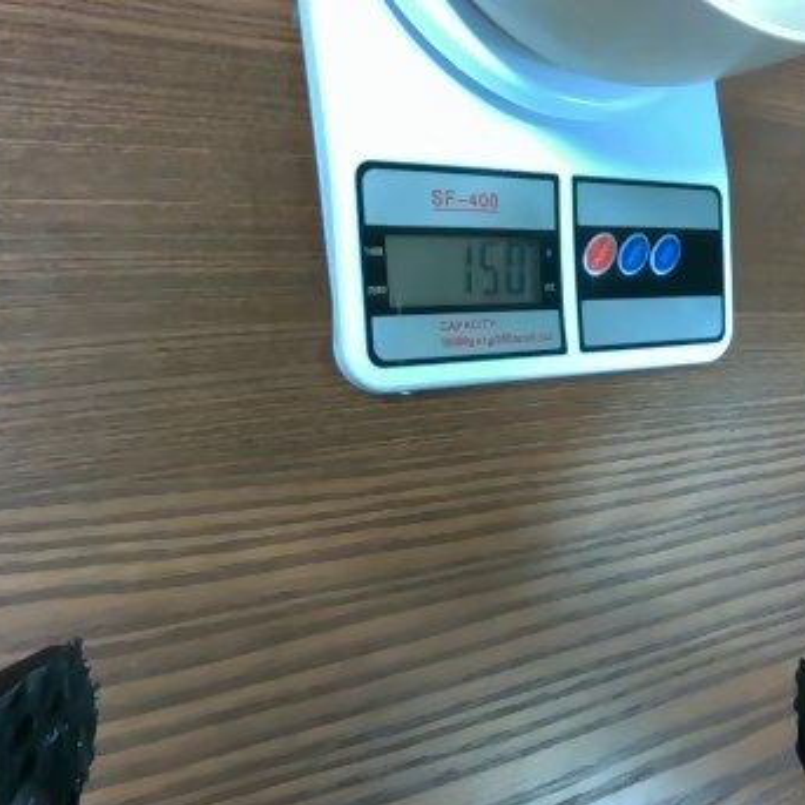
forward distance from fingertips along the tool axis to the scale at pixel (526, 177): 0.168 meters
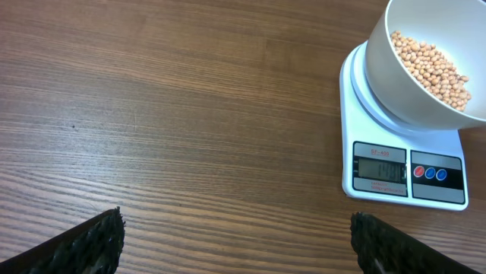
forward distance from fingertips along the tool axis to the white bowl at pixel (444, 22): 0.258 meters
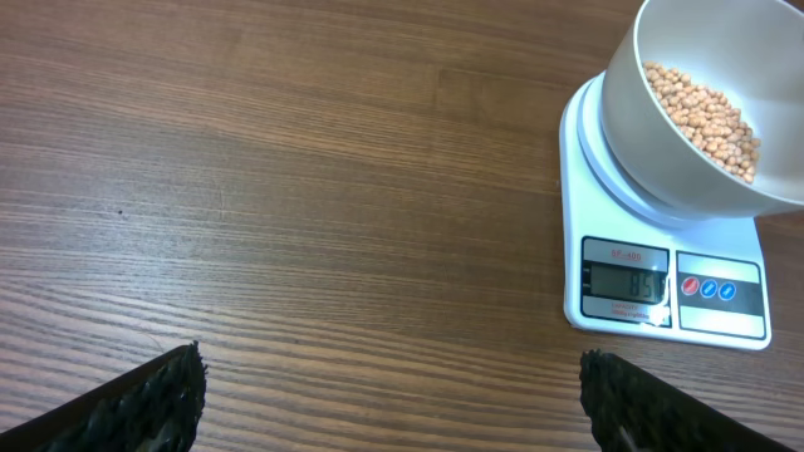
forward distance from fingertips along the tool axis to the white bowl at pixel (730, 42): 0.258 meters
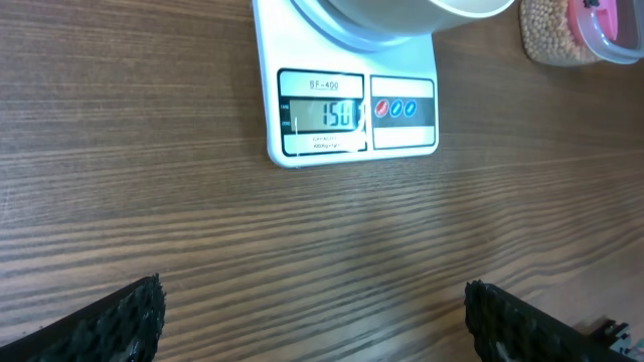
forward distance from fingertips along the tool axis to the scale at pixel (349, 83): 0.165 meters
